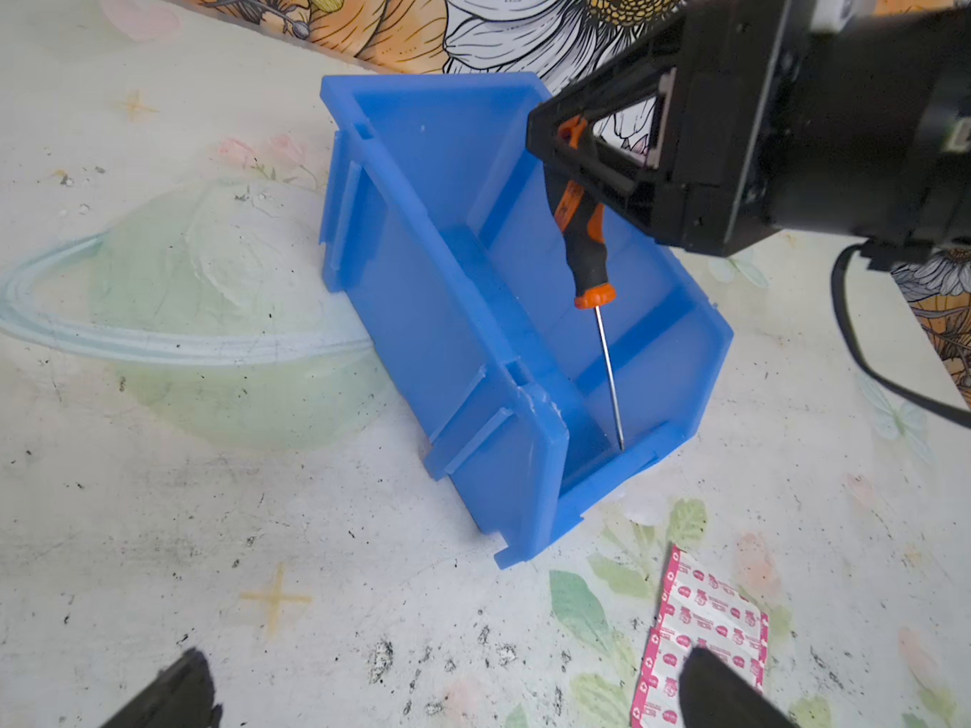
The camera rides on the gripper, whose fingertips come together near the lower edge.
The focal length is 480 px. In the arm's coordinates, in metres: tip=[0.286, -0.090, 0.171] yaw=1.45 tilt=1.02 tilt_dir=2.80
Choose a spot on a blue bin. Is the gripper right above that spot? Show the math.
Blue bin: pixel (434, 308)
Spot straight below the gripper: (332, 694)
Error right in the image ≈ 0.020 m
Error up in the image ≈ 0.153 m
Image right, in the arm's axes = (cos(yaw), sin(yaw)) = (cos(1.45), sin(1.45)) = (0.121, 0.993)
Image up, in the arm's axes = (-sin(yaw), cos(yaw)) = (-0.993, 0.121)
Move = error right · image right + error up · image up = 0.020 · (0.121, 0.993) + 0.153 · (-0.993, 0.121) = (-0.150, 0.038) m
Goal = tip + move = (0.286, -0.090) + (-0.150, 0.038) = (0.136, -0.052) m
Length of the move = √((-0.150)² + 0.038²) = 0.155 m
Lined up (within 0.02 m)? 0.155 ≥ 0.02, so no
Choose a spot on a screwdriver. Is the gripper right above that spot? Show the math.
Screwdriver: pixel (584, 251)
Spot straight below the gripper: (332, 694)
Error right in the image ≈ 0.078 m
Error up in the image ≈ 0.166 m
Image right, in the arm's axes = (cos(yaw), sin(yaw)) = (cos(1.45), sin(1.45)) = (0.121, 0.993)
Image up, in the arm's axes = (-sin(yaw), cos(yaw)) = (-0.993, 0.121)
Move = error right · image right + error up · image up = 0.078 · (0.121, 0.993) + 0.166 · (-0.993, 0.121) = (-0.155, 0.098) m
Goal = tip + move = (0.286, -0.090) + (-0.155, 0.098) = (0.131, 0.008) m
Length of the move = √((-0.155)² + 0.098²) = 0.183 m
Lined up (within 0.02 m)? 0.183 ≥ 0.02, so no
